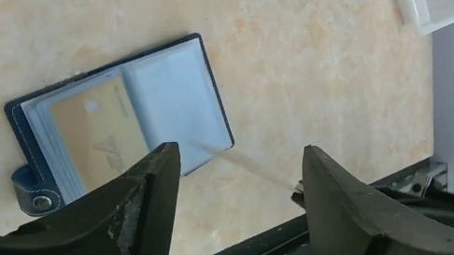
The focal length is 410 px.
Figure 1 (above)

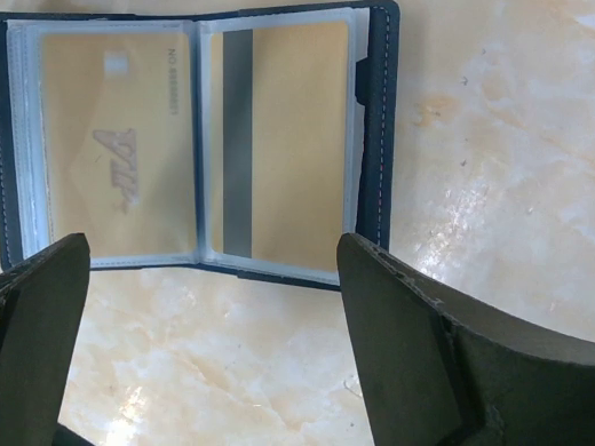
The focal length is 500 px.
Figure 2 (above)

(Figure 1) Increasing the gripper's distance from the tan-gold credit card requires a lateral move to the right.
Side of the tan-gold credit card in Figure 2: left.
